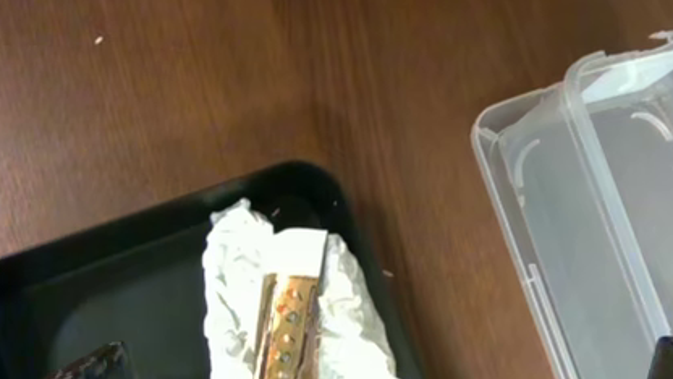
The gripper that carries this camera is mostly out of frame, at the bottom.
Estimate how far the shallow black tray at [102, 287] sits to the left or right of the gripper tips. -> 152 mm left
How far forward is the shallow black tray, measured from the fingertips along where the gripper points? -> 147 mm
